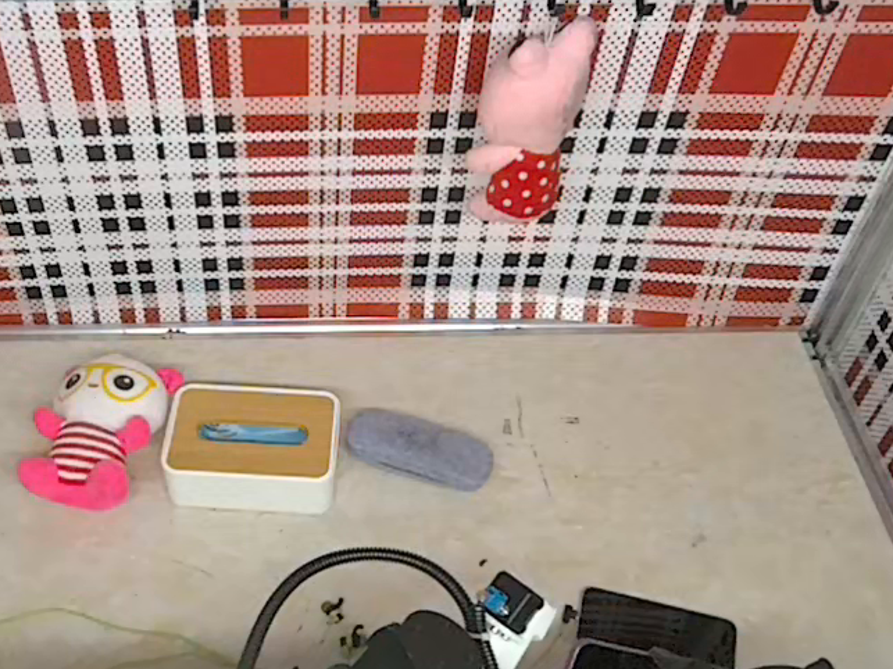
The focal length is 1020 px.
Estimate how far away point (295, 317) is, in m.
1.271
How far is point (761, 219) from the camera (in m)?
1.161
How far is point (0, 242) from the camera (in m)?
1.182
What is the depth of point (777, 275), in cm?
121.9
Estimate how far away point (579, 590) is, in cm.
100.7
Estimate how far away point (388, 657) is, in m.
0.603
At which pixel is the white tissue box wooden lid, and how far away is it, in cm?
(249, 449), 105.3 cm
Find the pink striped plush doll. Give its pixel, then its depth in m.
(109, 407), 1.081 m
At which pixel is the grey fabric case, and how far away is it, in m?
(384, 439), 1.089 m
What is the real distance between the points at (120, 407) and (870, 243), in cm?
85.3
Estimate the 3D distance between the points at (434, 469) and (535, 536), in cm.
12.5
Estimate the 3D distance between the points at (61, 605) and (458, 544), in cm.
40.6
